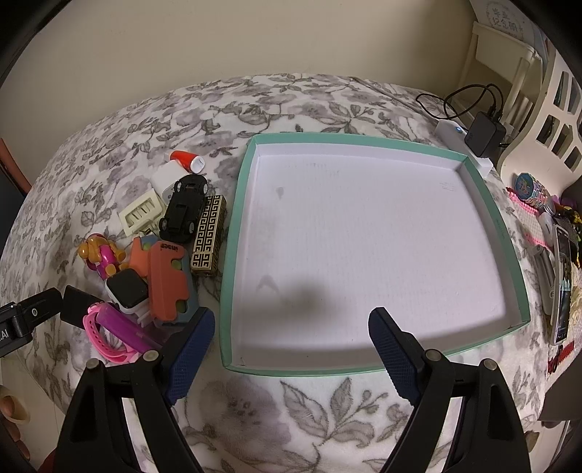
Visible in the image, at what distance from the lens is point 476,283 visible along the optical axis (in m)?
0.167

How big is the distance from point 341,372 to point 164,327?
0.147 metres

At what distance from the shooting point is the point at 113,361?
0.442ft

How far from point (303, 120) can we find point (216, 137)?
0.414ft

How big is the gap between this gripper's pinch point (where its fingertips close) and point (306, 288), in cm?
4.8

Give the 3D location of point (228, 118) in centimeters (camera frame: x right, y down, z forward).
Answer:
(-9.7, -20.6, 29.6)

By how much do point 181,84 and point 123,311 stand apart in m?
0.569

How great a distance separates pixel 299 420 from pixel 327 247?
0.144m

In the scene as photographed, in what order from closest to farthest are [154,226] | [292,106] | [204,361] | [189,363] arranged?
[189,363] < [204,361] < [154,226] < [292,106]

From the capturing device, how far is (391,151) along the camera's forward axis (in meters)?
0.233

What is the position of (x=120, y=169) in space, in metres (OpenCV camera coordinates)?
(-0.277, -0.132, 0.269)

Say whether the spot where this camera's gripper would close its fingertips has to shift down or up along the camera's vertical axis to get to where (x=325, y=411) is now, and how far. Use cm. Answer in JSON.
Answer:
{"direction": "down", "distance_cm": 8.2}

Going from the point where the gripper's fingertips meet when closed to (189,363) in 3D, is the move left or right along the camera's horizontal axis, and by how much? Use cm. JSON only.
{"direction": "left", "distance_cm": 4.3}

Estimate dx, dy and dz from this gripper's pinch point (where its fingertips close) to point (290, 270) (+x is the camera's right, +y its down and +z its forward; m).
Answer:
(-0.001, -0.020, 0.054)

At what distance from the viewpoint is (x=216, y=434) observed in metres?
0.122

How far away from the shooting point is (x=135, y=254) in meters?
0.175

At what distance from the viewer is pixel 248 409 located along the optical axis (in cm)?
13.4

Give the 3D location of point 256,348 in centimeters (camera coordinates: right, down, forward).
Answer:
(-2.5, 7.4, 15.5)

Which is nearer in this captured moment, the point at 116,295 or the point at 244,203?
the point at 116,295

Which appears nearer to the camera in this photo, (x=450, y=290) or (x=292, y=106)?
(x=450, y=290)

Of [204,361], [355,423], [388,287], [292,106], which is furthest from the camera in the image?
[292,106]

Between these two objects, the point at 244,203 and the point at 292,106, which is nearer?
the point at 244,203

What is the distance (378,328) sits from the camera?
3.83 inches

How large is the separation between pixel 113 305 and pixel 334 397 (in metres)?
0.194

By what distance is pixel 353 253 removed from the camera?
7.40 inches

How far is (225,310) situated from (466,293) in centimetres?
21.6

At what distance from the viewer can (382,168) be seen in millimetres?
235
